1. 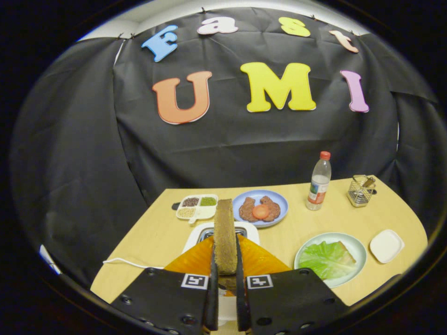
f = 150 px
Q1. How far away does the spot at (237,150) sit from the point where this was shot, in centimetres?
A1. 72.0

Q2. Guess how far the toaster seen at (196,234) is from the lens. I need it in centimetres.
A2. 23.0

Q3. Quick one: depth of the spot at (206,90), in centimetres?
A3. 61.4

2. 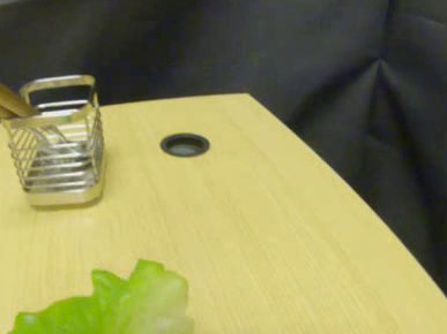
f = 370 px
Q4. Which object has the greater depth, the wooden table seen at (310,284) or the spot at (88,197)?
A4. spot at (88,197)

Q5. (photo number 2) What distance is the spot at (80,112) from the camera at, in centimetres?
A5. 27.9

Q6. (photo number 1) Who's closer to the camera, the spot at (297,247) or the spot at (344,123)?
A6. spot at (297,247)

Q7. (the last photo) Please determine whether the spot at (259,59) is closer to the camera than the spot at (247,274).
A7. Nope.

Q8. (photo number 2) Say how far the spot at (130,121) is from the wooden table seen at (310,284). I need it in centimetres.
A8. 35.3

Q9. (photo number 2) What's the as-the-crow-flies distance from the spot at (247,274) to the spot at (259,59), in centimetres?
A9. 56.3

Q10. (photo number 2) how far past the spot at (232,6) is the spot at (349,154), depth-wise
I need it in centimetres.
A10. 16.9

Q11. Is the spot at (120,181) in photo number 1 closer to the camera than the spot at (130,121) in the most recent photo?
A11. Nope.

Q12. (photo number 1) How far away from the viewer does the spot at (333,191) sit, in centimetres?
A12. 52.6

